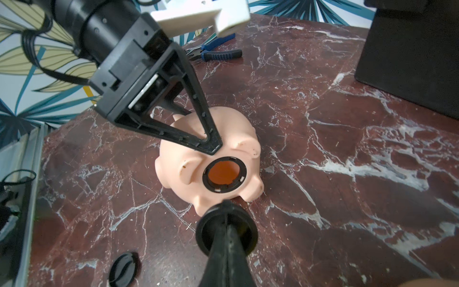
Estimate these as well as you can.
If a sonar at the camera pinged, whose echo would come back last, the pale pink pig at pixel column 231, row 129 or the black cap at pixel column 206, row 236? the pale pink pig
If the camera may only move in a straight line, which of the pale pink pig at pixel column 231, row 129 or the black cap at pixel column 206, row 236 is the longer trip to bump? the pale pink pig
